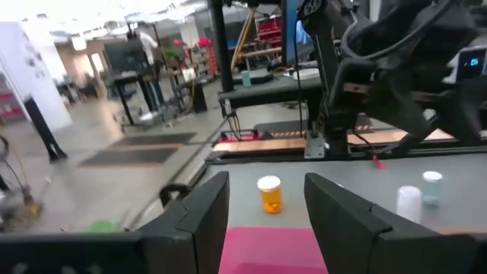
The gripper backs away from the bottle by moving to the left.
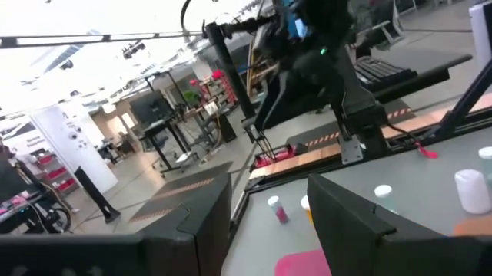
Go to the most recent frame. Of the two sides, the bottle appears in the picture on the right.
